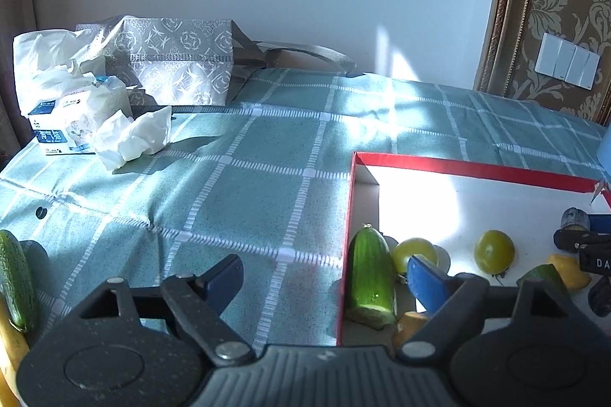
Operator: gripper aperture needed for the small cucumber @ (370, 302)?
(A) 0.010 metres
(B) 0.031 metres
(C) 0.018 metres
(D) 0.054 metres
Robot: (B) 0.031 metres
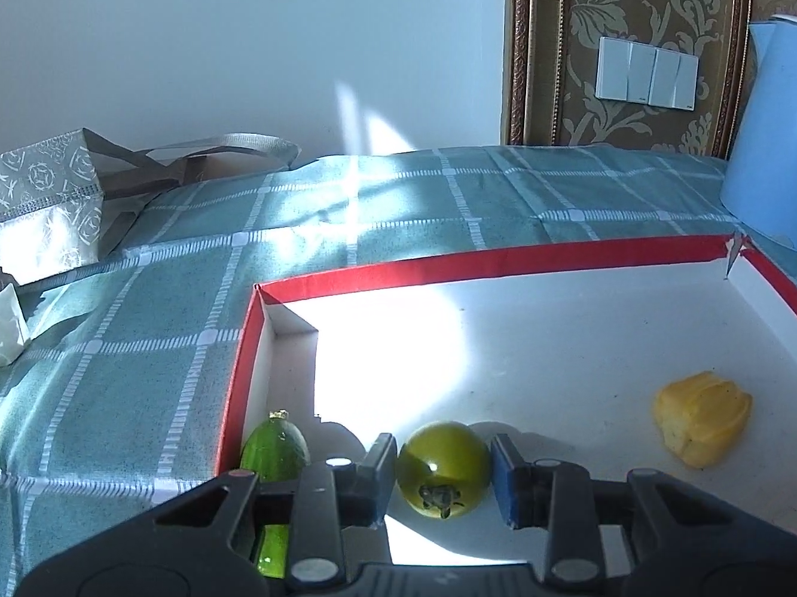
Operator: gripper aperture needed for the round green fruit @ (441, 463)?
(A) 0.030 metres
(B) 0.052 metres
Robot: (A) 0.030 metres
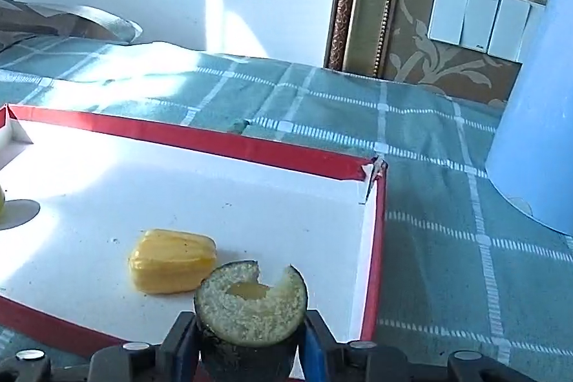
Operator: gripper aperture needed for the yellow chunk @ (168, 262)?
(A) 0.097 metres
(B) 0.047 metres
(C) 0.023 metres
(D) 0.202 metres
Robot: (B) 0.047 metres
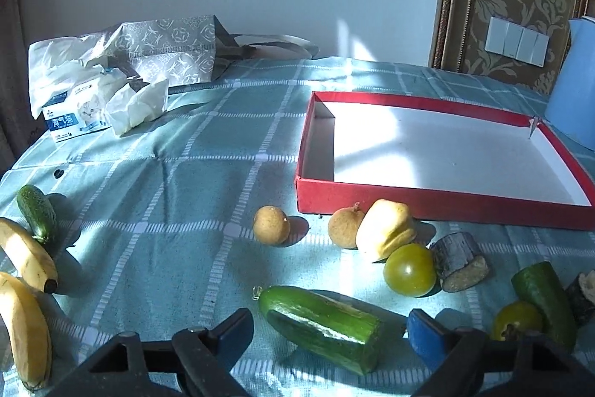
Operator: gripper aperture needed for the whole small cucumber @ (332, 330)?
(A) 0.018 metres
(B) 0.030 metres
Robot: (B) 0.030 metres
